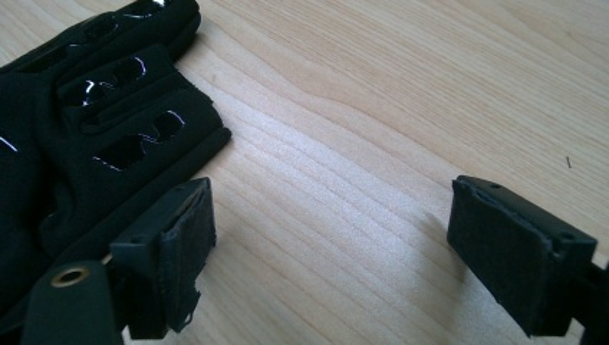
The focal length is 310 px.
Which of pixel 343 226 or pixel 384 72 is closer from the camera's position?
pixel 343 226

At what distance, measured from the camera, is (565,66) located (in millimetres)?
146

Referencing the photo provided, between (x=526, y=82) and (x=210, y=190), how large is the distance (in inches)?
5.73

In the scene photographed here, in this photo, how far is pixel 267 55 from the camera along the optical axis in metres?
0.149

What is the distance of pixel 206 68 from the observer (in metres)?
0.144

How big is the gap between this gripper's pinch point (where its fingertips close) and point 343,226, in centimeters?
1.4

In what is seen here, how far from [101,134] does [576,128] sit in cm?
18.6

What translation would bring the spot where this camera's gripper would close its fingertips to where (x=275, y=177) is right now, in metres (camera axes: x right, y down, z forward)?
(-0.020, -0.005, 0.004)

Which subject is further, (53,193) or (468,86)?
(468,86)

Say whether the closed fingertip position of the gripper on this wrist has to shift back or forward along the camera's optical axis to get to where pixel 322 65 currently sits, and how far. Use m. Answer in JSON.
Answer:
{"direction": "forward", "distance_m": 0.033}

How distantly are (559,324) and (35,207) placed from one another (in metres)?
0.143

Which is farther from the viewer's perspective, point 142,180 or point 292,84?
point 292,84

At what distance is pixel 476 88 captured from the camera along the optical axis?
13.9 centimetres

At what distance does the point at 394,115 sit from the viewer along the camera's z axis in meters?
0.131

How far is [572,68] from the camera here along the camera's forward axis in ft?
0.477

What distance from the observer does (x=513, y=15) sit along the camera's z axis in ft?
0.540

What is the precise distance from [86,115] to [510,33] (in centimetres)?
19.6

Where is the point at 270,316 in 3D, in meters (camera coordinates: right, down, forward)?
(-0.010, 0.044, 0.094)

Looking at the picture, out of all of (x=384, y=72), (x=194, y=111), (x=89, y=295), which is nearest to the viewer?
(x=89, y=295)

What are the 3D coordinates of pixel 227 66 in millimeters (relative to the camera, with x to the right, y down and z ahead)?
(-35, -49, 144)

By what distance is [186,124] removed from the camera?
11.7 centimetres

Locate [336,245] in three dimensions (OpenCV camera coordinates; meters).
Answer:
(0.011, 0.024, 0.105)

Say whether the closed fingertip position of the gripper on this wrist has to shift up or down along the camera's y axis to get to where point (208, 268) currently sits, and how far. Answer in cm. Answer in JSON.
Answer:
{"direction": "down", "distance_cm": 2.4}

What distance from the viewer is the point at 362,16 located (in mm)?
163

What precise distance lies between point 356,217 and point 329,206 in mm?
10

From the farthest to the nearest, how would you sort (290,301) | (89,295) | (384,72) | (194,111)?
(384,72)
(194,111)
(290,301)
(89,295)

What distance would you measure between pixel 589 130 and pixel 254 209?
140mm
